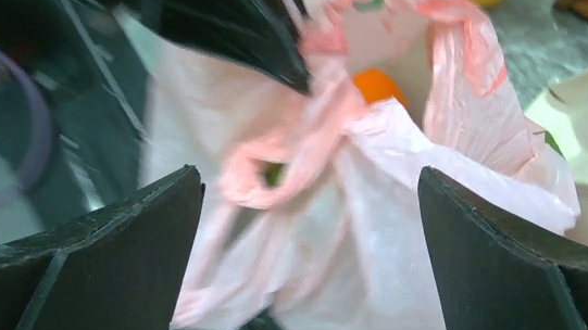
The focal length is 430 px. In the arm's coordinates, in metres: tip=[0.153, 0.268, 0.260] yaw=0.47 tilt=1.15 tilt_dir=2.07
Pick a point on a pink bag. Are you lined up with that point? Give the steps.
Pink bag: at (348, 176)
Going straight down, the gripper lands at: (322, 196)
Offset right in the image ~ 0.013 m
Offset up in the image ~ 0.008 m
Image right, in the arm's axes = (cos(yaw), sin(yaw)) = (cos(0.47), sin(0.47)) = (0.892, 0.453)
Image up, in the arm's axes = (-sin(yaw), cos(yaw)) = (-0.453, 0.892)
Move = offset right * image right + offset up * image up = 0.013 * (0.892, 0.453) + 0.008 * (-0.453, 0.892) = (0.008, 0.013) m
New position = tip + move = (0.153, 0.268) + (0.008, 0.013) = (0.161, 0.281) m
Distance to move = sqrt(0.008**2 + 0.013**2) = 0.015 m
Lined up (within 0.02 m)? 0.015 < 0.02, so yes
